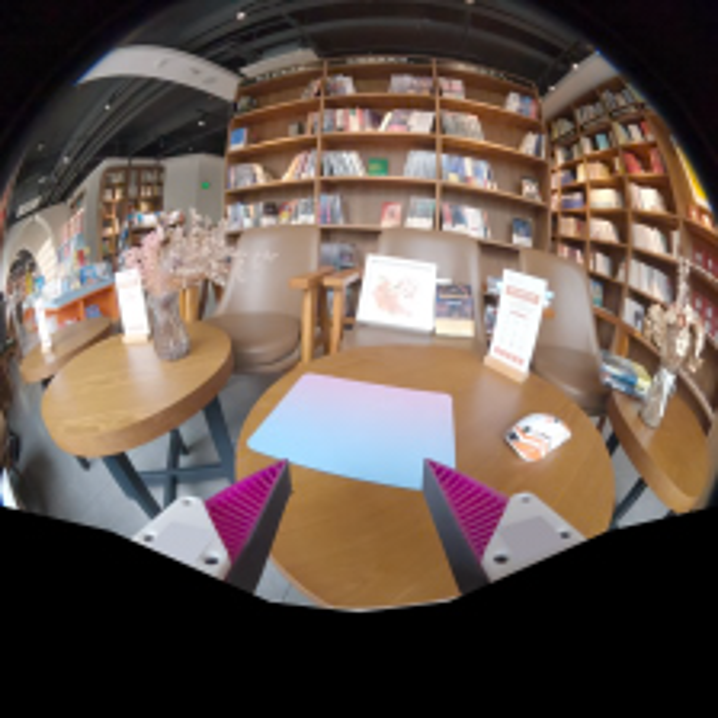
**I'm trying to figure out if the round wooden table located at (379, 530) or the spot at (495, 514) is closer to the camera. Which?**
Should be the spot at (495, 514).

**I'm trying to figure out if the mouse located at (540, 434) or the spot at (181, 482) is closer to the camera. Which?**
Should be the mouse located at (540, 434).

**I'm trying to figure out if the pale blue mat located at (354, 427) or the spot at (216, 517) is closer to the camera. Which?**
Should be the spot at (216, 517).

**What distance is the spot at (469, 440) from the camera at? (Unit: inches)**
Roughly 14.2 inches.

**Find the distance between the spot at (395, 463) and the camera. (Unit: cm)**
It's 32.1 centimetres away.

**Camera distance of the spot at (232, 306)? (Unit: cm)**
About 120.8 centimetres.

